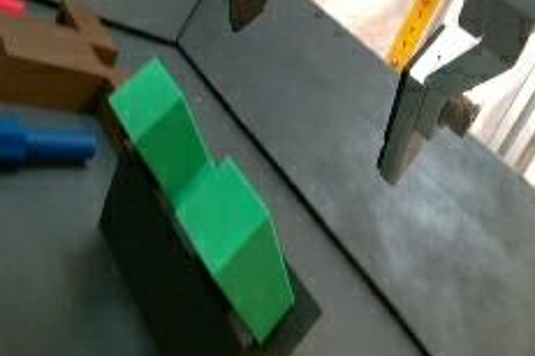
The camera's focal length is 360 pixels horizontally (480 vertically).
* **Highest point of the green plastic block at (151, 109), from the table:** 9.1 centimetres
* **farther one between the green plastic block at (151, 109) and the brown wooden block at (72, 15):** the brown wooden block
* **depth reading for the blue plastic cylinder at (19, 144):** 21.6 centimetres
